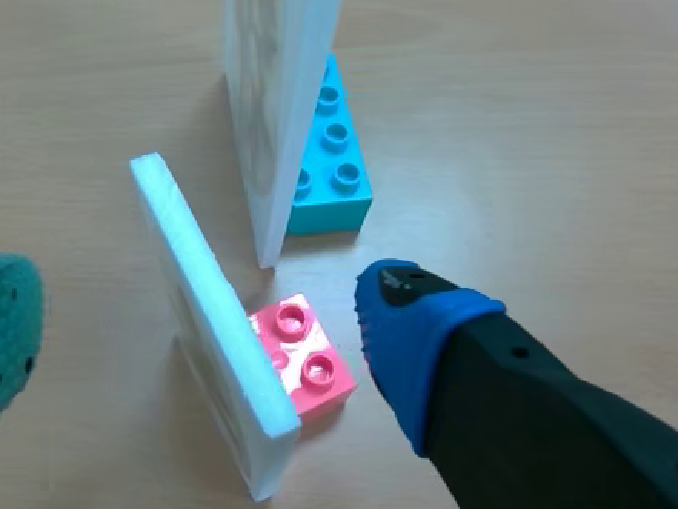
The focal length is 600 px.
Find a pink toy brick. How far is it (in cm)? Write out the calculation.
Pixel: (315, 377)
Endpoints: (276, 303), (331, 408)
Apparent size = sqrt((331 - 276)**2 + (408 - 303)**2) = 119 px
Actual size ~ 3.5 cm
Depth = focal length * actual size / apparent size = 600 * 3.5 / 119 = 17.6 cm
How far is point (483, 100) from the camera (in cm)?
24.9
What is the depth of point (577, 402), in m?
0.076
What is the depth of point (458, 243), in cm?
21.8
